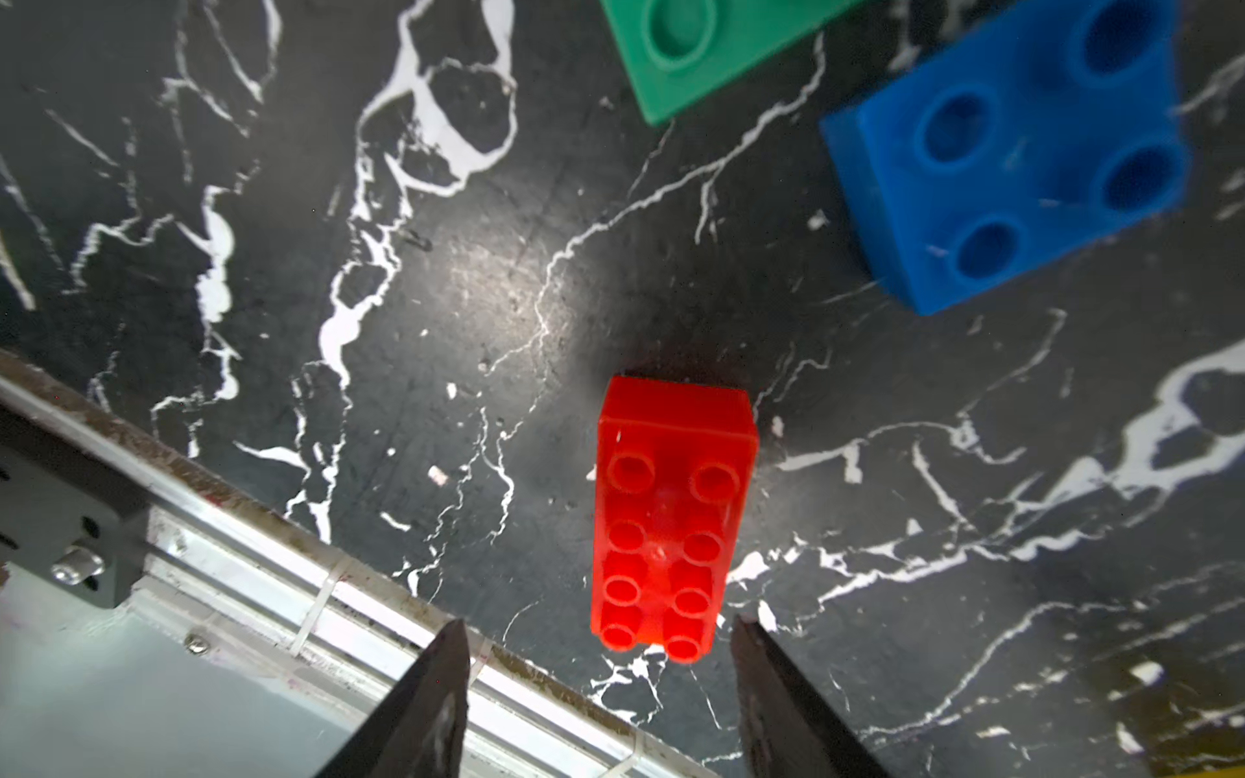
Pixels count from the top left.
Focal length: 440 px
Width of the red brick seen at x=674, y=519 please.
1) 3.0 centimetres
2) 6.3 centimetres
1)

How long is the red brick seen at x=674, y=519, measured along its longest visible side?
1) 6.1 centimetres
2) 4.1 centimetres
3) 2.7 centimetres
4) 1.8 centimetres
1)

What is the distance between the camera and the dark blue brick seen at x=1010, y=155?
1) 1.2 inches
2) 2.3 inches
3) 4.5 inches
2)

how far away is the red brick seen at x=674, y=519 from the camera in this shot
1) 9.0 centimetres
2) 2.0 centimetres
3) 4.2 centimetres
1)

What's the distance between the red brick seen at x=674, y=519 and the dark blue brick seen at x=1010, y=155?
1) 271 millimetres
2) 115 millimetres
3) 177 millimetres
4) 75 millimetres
4)

